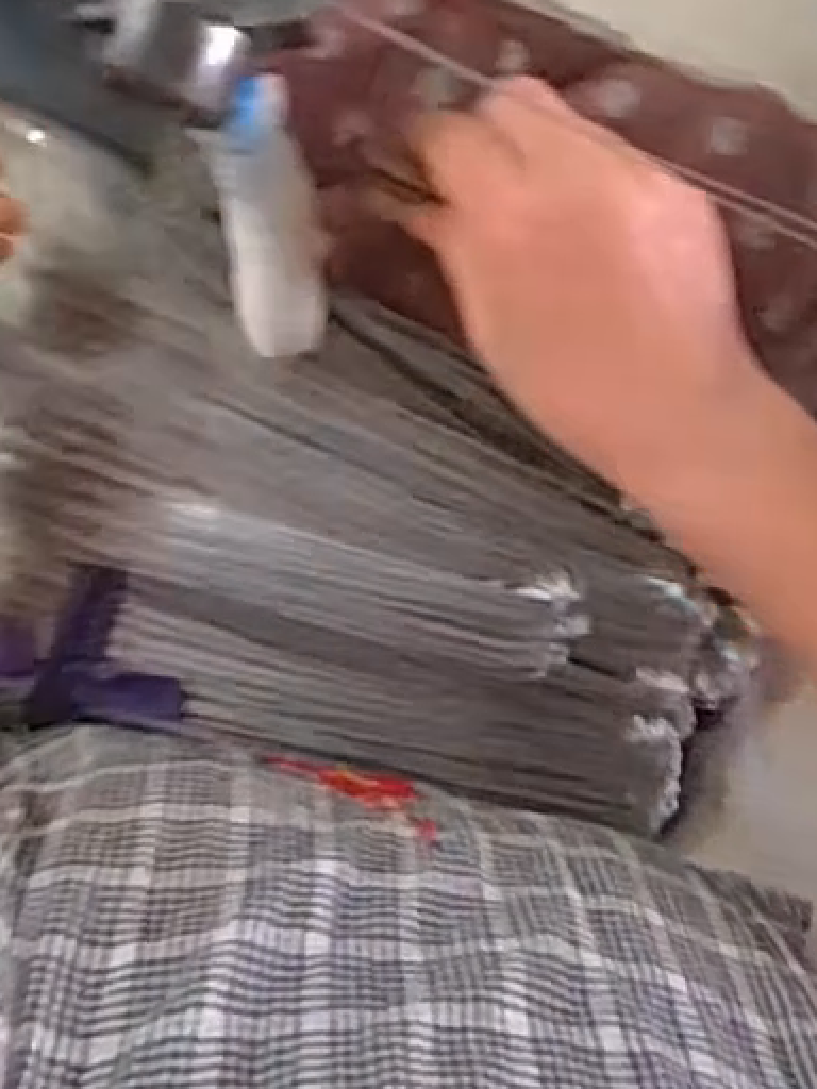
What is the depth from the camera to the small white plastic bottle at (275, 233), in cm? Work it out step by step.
Opposite edges: (245, 78), (293, 356)
Actual size across the view ≈ 8.4 cm
Size in pixels = sqrt((293 - 245)^2 + (356 - 78)^2) = 282 px
Focal length ≈ 1340 px
Depth = focal length * actual size / size in pixels = 1340 * 8.4 / 282 = 39.9 cm
